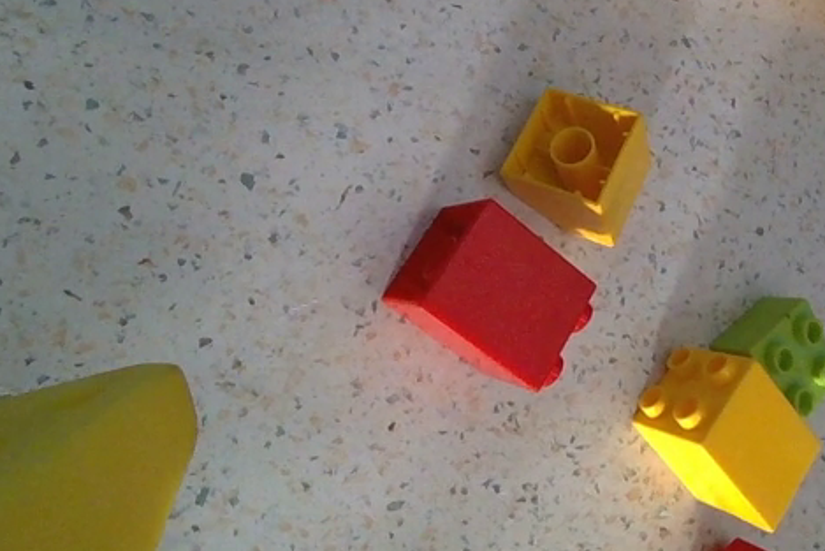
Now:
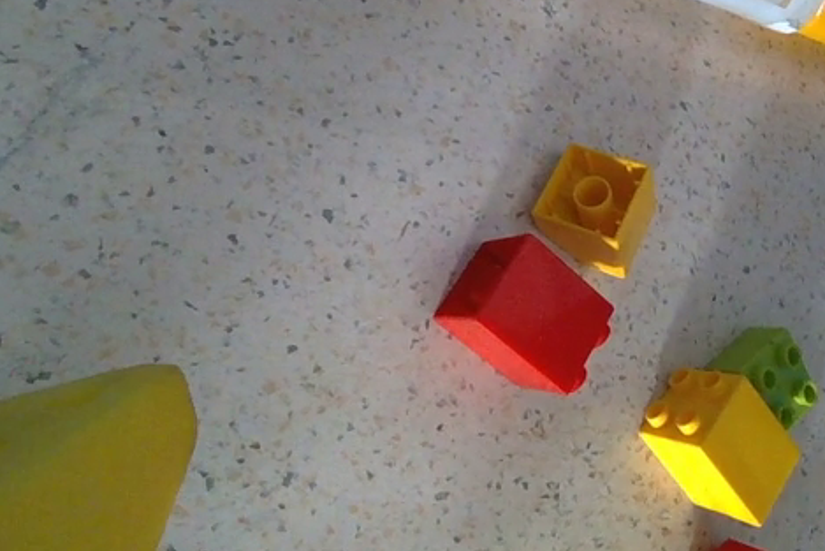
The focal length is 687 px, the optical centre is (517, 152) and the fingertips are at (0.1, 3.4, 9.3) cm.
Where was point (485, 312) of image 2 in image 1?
[435, 296]
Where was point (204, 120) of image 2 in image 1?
[85, 68]
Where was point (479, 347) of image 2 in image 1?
[437, 332]
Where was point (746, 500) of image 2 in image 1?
[755, 502]
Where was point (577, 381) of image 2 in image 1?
[552, 372]
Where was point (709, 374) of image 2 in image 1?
[714, 356]
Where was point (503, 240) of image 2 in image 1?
[464, 206]
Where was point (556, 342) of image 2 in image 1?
[525, 327]
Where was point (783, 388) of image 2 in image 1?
[802, 368]
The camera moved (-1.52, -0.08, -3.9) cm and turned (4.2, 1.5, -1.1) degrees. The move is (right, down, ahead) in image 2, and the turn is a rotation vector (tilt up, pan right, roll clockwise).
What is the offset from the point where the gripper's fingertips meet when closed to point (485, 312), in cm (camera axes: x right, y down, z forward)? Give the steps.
Match in image 1: (435, 296)
Lens distortion: small
Without the rotation = (435, 296) rotated by (-4.2, -1.5, 1.1) degrees = (412, 348)
Parallax in x = 412 - 485 = -73 px
Pixels from centre = 412 - 517 = -105 px
Depth = (focal length · move right - pixels from centre · move ahead) / parallax = (687 · (-1.52) - (-105) · (-3.9)) / (-73) = (-1044.24 - 409.5) / (-73) = -1453.74 / (-73) = 19.9 cm
Right of the camera = (x - centre x) · depth / focal length = (485 - 517) · 19.9 / 687 = -0.9 cm
Down from the camera = (y - centre y) · depth / focal length = (312 - 152) · 19.9 / 687 = 4.6 cm
Offset = (right, down, depth) - fingertips = (-0.9, 4.6, 19.9) - (0.1, 3.4, 9.3) = (-1.0, 1.2, 10.6) cm
Between the fingers? no
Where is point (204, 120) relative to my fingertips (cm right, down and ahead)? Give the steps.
Match in image 1: (85, 68)
Lens distortion: small
Without the rotation = (85, 68) rotated by (-4.2, -1.5, 1.1) degrees = (64, 109)
Parallax in x = 64 - 204 = -140 px
Pixels from centre = 64 - 517 = -453 px
Depth = (focal length · move right - pixels from centre · move ahead) / parallax = (687 · (-1.52) - (-453) · (-3.9)) / (-140) = (-1044.24 - 1766.7) / (-140) = -2810.94 / (-140) = 20.1 cm
Right of the camera = (x - centre x) · depth / focal length = (204 - 517) · 20.1 / 687 = -9.2 cm
Down from the camera = (y - centre y) · depth / focal length = (120 - 152) · 20.1 / 687 = -0.9 cm
Offset = (right, down, depth) - fingertips = (-9.2, -0.9, 20.1) - (0.1, 3.4, 9.3) = (-9.3, -4.3, 10.8) cm
Between the fingers? no
